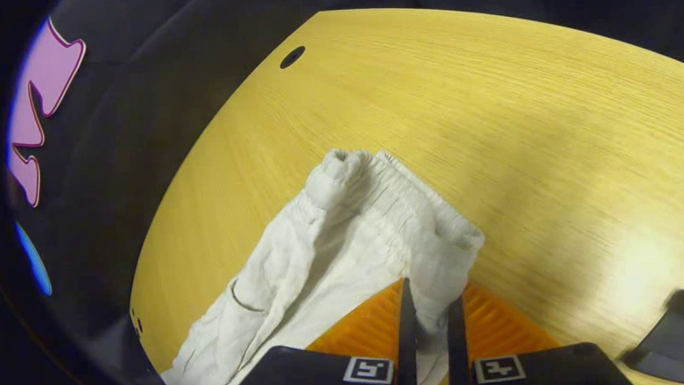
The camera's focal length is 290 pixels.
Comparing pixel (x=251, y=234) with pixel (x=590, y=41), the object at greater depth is pixel (x=251, y=234).
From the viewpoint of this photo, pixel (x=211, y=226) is 0.34 meters away.
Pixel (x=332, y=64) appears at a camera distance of 0.34 meters.
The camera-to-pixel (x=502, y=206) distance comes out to 0.14 meters.
